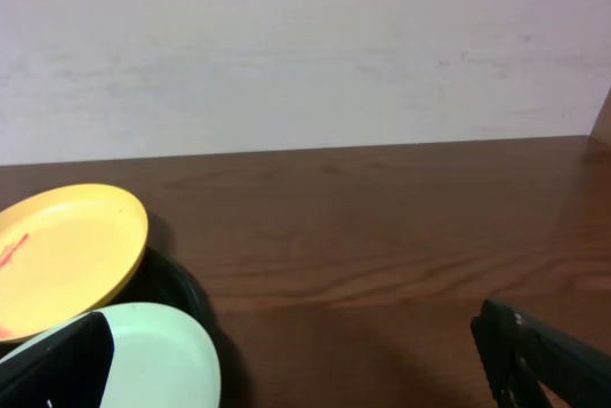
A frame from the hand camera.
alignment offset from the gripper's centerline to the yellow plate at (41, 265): left 23 cm / down 13 cm
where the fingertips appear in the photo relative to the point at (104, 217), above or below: below
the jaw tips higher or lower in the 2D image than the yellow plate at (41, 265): lower
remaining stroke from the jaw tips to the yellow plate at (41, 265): 22 cm
